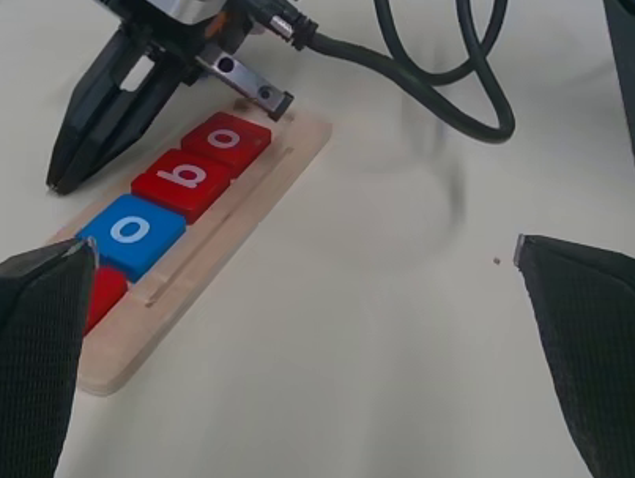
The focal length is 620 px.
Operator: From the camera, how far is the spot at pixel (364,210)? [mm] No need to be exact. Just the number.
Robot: 258
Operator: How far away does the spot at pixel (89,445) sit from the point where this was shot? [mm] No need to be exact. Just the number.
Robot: 172
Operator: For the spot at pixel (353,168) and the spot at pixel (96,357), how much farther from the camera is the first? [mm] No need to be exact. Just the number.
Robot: 92
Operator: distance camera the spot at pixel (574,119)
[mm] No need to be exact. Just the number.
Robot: 323
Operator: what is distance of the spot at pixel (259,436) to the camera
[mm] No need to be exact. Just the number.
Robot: 180
